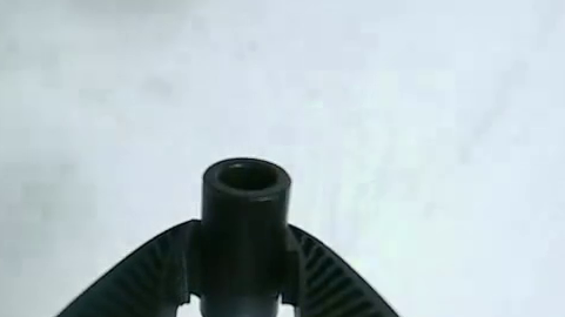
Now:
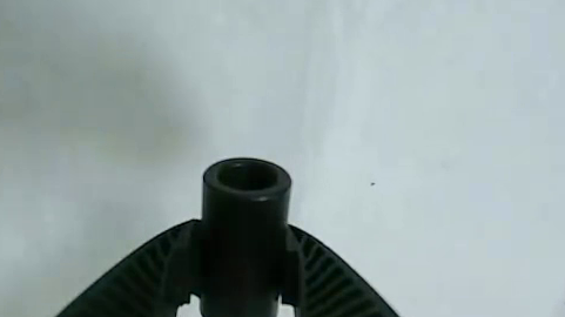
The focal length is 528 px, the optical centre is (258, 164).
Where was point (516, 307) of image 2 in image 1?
out of view
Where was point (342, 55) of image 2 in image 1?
hidden
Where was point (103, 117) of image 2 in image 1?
hidden
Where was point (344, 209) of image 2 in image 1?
out of view
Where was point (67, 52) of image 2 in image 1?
hidden
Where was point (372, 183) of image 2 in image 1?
out of view
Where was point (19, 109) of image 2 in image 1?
hidden
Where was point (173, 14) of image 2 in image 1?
hidden
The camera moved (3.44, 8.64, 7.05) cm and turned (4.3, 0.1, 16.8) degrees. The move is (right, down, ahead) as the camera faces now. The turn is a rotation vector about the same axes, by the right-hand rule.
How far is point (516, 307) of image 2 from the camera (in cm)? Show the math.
In image 1: out of view, so can't triangulate
Depth ≈ 18.3 cm
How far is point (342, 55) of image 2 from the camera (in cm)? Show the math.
In image 1: hidden, so can't triangulate
Depth ≈ 15.6 cm
